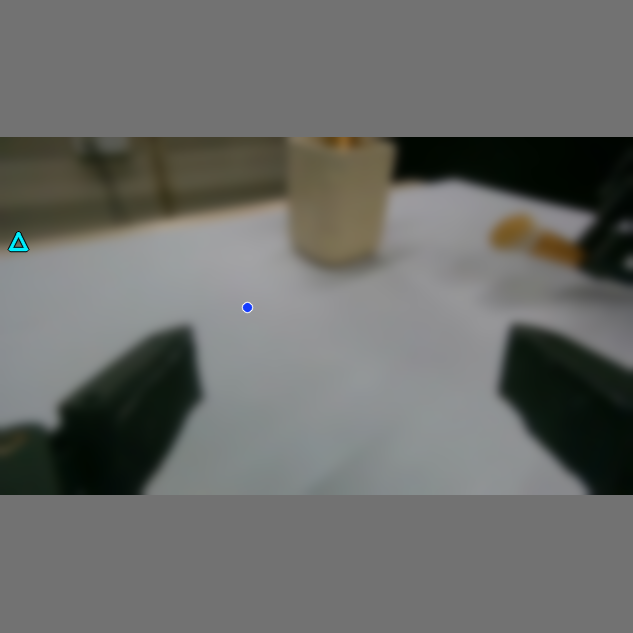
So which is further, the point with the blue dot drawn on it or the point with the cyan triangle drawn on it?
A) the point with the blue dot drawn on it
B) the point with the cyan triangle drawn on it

B

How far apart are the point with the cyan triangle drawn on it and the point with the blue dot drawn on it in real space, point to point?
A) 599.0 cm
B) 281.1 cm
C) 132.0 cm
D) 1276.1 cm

C

